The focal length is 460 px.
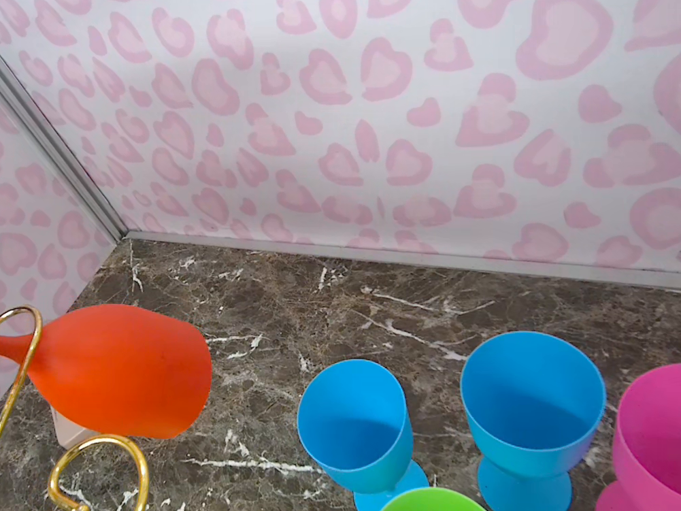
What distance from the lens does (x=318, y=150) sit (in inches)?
24.23

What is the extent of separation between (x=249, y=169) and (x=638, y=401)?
53.3 centimetres

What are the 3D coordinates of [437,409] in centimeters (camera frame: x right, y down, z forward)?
(9.9, 15.6, 49.4)

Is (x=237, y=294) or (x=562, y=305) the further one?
(x=237, y=294)

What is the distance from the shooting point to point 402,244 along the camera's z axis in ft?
2.23

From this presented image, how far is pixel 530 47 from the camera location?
0.46 meters

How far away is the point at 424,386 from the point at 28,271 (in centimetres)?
73.1

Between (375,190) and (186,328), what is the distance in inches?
14.96

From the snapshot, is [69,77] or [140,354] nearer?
[140,354]

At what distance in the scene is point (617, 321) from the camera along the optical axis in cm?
51.6

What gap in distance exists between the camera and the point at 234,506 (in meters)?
0.47

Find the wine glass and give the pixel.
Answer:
(118, 368)

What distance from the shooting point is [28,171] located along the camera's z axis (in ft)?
2.53

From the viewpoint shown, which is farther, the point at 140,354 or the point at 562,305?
the point at 562,305

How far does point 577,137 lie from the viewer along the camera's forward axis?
496 mm

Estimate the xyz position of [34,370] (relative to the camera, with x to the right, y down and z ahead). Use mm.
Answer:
(-168, 59, 223)

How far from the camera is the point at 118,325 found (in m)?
0.25

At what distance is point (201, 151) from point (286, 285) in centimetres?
23.3
